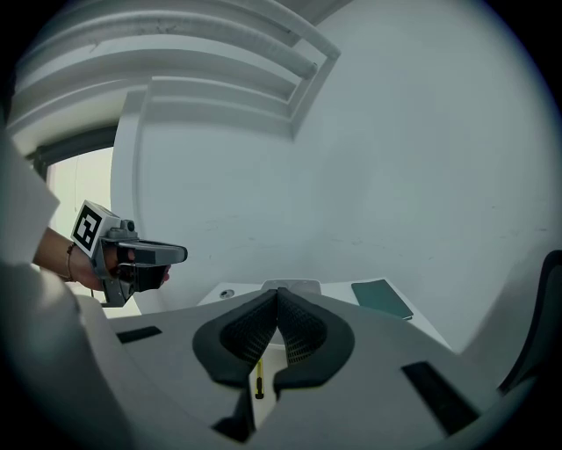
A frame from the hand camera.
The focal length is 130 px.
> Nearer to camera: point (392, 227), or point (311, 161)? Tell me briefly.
Weighing point (392, 227) against point (311, 161) for camera distance, the nearer is point (392, 227).
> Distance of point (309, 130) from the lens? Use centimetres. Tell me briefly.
The camera is separated from point (309, 130) by 75.4 cm.
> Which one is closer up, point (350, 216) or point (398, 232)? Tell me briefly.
Comparing how far point (350, 216) and point (398, 232) are from the camera, the nearer is point (398, 232).
